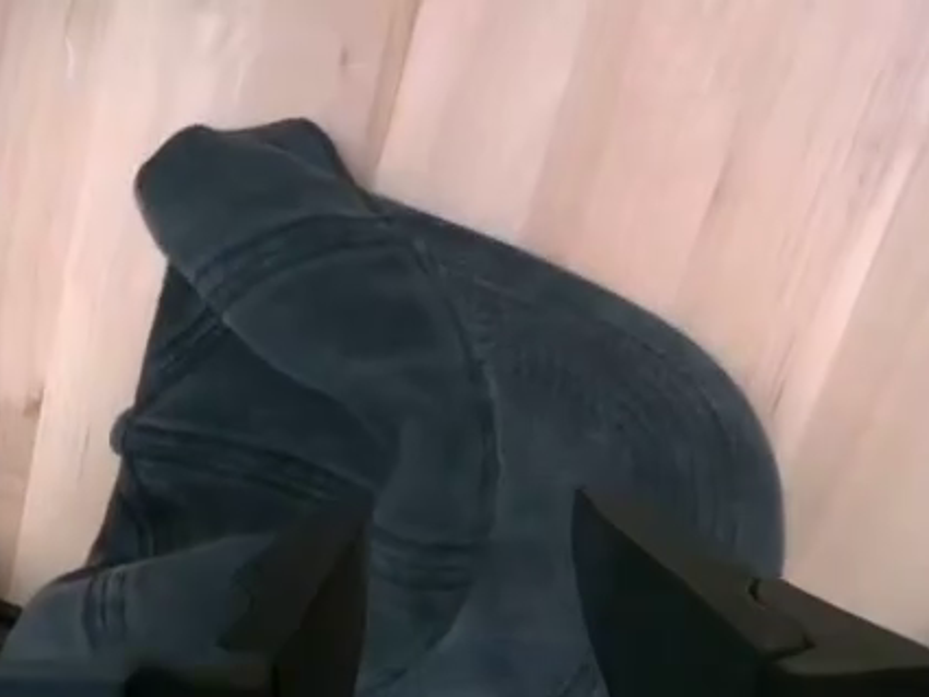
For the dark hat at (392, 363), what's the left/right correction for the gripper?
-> left: 1.5 cm
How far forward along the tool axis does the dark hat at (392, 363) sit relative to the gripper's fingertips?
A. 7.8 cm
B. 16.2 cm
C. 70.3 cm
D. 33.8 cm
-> A.
